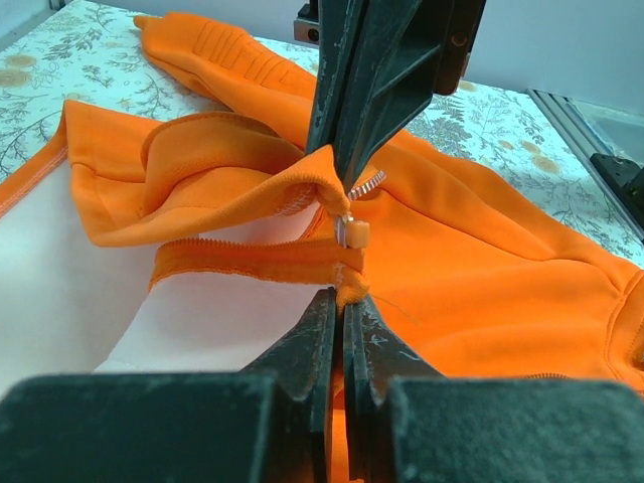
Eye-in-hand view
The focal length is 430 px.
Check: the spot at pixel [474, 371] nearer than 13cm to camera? no
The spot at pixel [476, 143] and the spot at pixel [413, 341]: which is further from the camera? the spot at pixel [476, 143]
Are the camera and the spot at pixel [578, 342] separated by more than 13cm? yes
